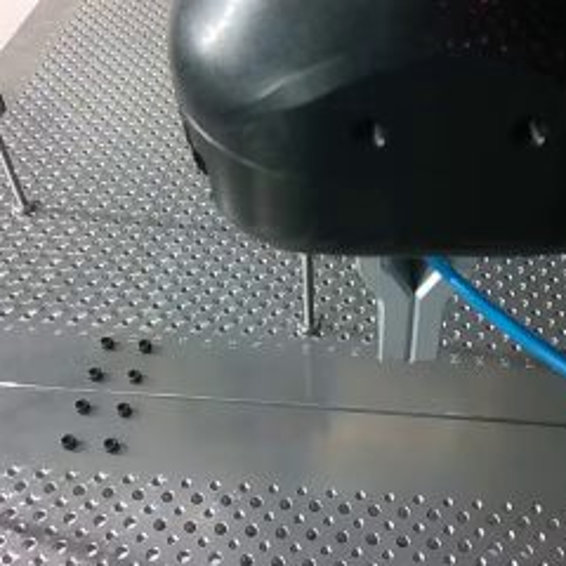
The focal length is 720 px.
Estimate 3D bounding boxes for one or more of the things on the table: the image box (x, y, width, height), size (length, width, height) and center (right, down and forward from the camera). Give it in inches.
- metal post: [300, 252, 18, 83], [0.6, 0.5, 2.7], [0.8, 0.5, 22.4] in

